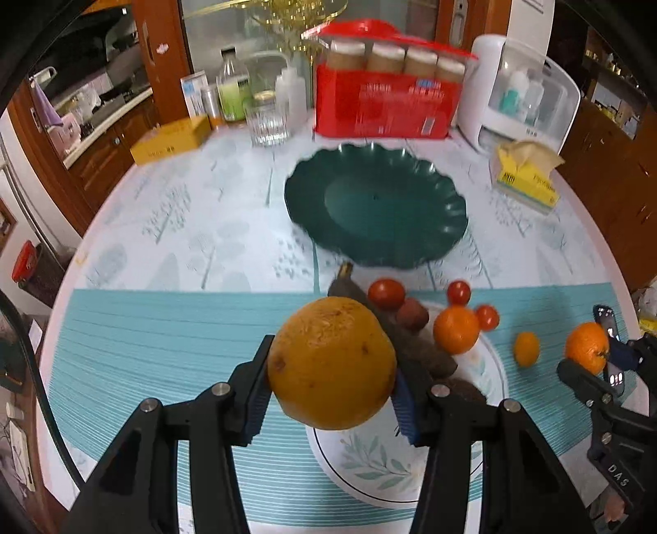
Input: Has pixel (474, 293) got more than 8 in of space between it and the camera? Return a boolean.
Output: True
Input: pixel (202, 146) further than 27 in from cam
Return a boolean.
Output: False
Input: Which of pixel (422, 257) and pixel (489, 142) is at the greater distance from the camera?
Output: Looks like pixel (489, 142).
Input: Kindly provide the distance between pixel (474, 293) and pixel (489, 142).
Output: They're about 15.4 in apart.
